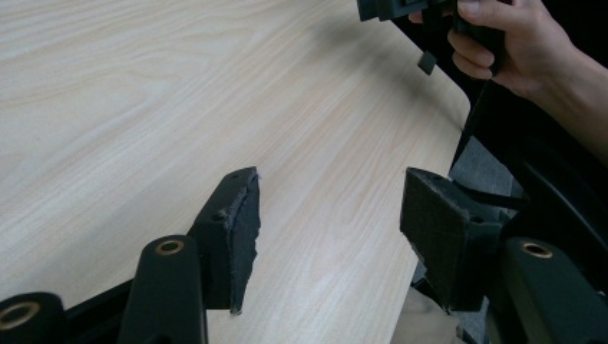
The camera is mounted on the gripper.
Question: Can you tell me which is farther away, pixel x=217, y=244 or pixel x=66, y=255?
Answer: pixel x=66, y=255

Question: Which is the closer of the two, pixel x=389, y=45 or pixel x=260, y=265?
Answer: pixel x=260, y=265

Question: Depth to pixel x=155, y=92, please. Use millimeters.
Answer: 210 mm

Question: What is the distance between the camera and pixel x=340, y=261? Use millimeters.
Answer: 218 mm

Question: Where along the depth axis is pixel x=85, y=37, counting from the camera? Use millimeters.
Answer: 203 mm

Question: How much is the distance from pixel x=66, y=255 to pixel x=389, y=45? Use millimeters.
Answer: 375 mm

Question: How much distance lies between pixel x=340, y=261 and pixel x=85, y=37, point to point? Use millimeters.
Answer: 228 mm

